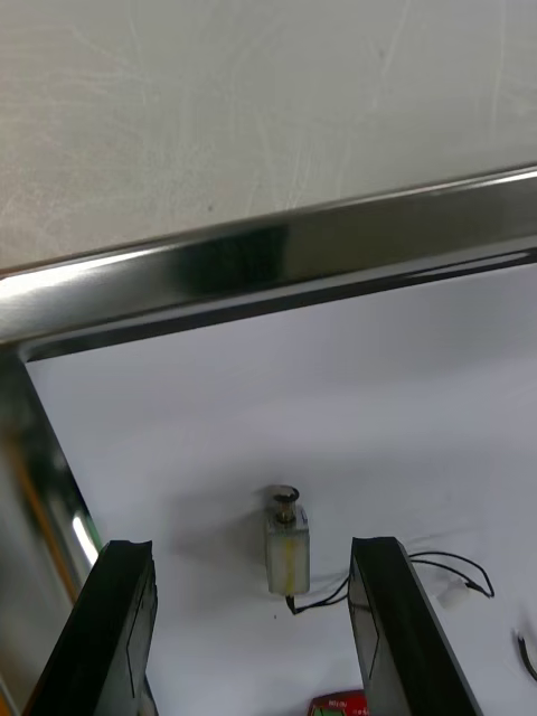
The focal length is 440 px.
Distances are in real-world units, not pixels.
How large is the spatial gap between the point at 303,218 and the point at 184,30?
52 mm

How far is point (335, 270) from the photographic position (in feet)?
0.248

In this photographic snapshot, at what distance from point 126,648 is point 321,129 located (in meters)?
0.112

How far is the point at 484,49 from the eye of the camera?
94 millimetres

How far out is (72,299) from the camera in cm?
7.3

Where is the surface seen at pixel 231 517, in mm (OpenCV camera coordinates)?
(-7, 46, 118)

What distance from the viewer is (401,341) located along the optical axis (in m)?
0.108

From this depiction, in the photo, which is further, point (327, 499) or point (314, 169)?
point (327, 499)

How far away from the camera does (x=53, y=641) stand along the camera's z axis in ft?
0.358

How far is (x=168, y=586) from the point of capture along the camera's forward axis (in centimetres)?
12.3

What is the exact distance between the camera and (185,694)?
0.442ft

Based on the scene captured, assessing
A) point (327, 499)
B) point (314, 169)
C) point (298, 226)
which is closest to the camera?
point (298, 226)

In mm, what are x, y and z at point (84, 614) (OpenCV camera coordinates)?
(-33, 51, 83)

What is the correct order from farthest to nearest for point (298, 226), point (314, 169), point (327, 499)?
point (327, 499) → point (314, 169) → point (298, 226)

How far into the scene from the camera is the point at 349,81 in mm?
94

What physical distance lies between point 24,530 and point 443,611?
123mm

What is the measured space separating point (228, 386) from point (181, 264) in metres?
0.042

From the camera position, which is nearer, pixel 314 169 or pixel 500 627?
pixel 314 169

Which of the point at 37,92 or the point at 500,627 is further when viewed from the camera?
the point at 500,627

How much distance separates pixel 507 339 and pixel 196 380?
0.257 ft

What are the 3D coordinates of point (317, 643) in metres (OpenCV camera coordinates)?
(0.018, 0.091, 0.133)

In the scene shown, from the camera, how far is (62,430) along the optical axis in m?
0.106

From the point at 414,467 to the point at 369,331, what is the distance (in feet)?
0.135
